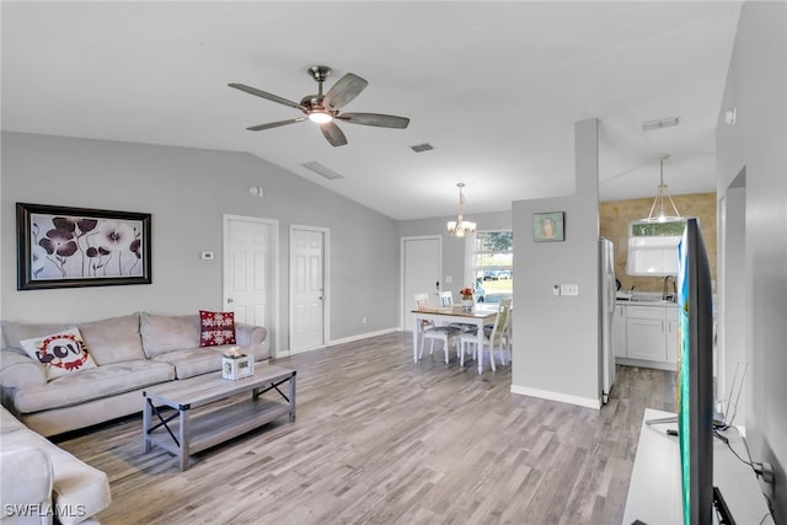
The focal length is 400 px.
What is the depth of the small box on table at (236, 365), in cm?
320.9
